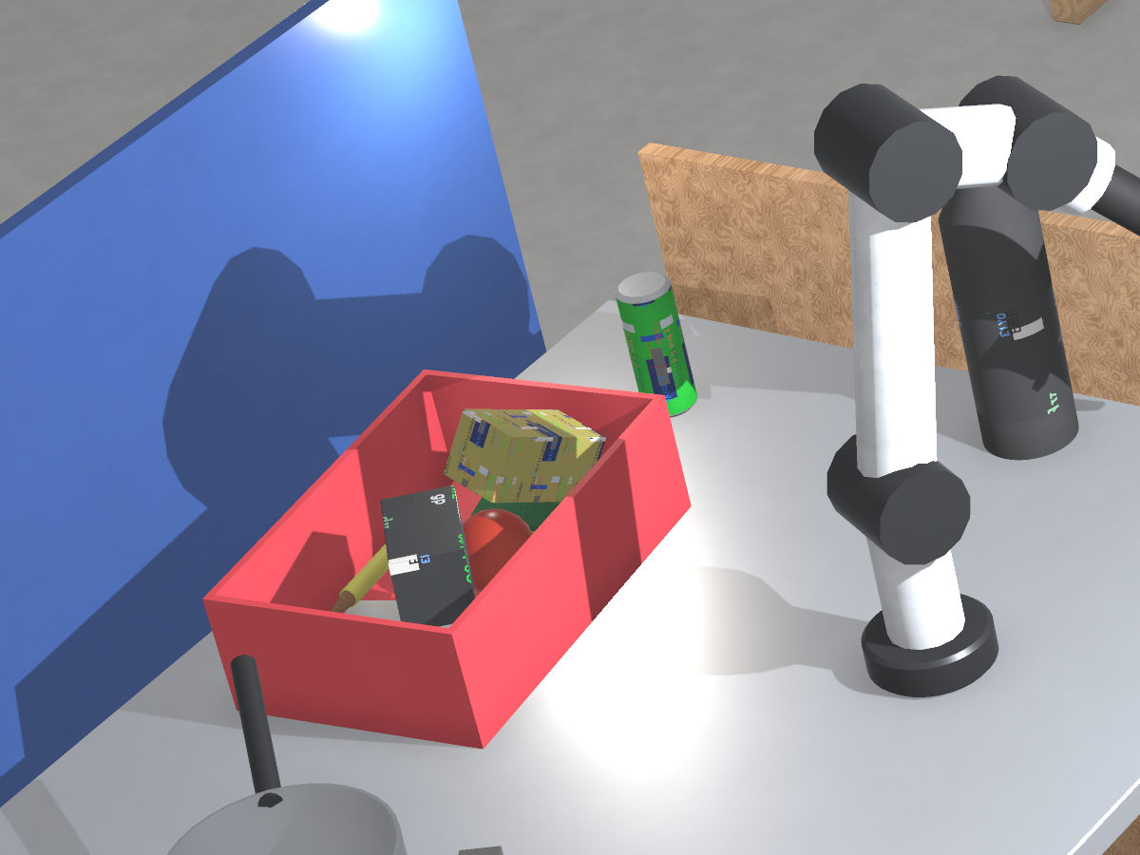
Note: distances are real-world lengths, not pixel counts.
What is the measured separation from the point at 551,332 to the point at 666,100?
0.671m

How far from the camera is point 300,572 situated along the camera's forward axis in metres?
4.189

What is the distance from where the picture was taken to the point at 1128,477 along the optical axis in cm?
414.9

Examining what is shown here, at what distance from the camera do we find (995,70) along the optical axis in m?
6.942

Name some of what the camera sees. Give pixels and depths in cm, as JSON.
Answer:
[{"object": "box", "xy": [522, 454], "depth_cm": 415.6}]

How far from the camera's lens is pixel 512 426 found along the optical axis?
417.1cm

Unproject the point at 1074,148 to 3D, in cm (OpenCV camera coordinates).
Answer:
(41.2, -22.7, 382.3)

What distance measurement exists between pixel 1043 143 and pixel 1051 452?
477 mm

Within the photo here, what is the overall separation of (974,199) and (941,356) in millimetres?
453

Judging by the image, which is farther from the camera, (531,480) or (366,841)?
(531,480)

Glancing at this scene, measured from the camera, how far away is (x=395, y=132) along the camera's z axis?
4.514 m

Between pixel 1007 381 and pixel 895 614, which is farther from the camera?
pixel 1007 381

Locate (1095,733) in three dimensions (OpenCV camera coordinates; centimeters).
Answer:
(43.0, 25.0, 383.0)

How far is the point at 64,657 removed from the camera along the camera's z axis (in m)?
4.284

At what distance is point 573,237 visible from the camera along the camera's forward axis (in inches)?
267.08

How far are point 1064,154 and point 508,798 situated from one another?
27.96 inches

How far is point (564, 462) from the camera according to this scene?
13.784 feet

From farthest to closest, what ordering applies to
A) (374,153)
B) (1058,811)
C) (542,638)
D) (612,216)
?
(612,216) → (374,153) → (542,638) → (1058,811)
